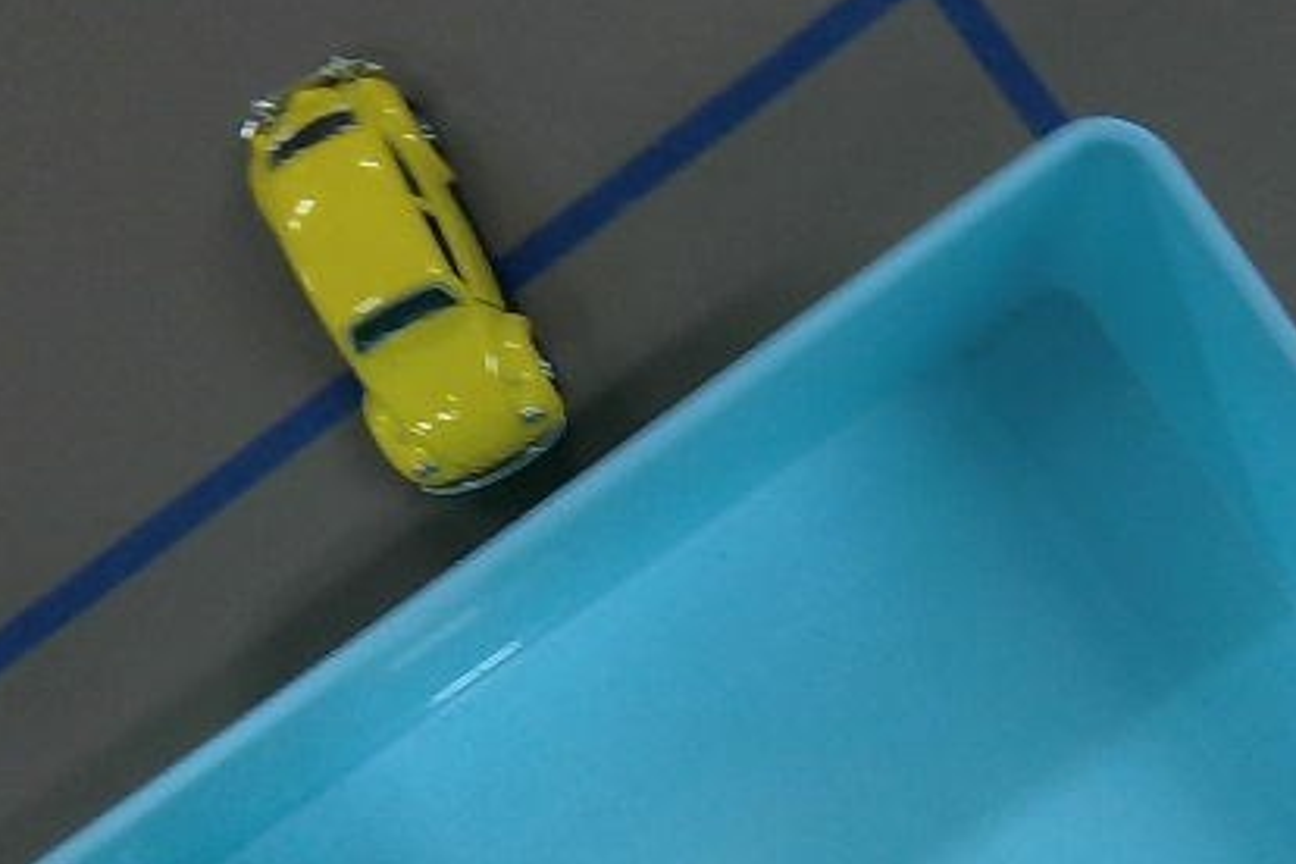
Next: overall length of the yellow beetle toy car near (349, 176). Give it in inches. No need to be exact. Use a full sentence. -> Measured along its longest side, the yellow beetle toy car near (349, 176) is about 4 in.
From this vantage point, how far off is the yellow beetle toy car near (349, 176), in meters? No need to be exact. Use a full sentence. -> Along the camera's viewing axis, the yellow beetle toy car near (349, 176) is 0.36 m out.
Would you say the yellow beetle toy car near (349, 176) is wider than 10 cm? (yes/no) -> No.
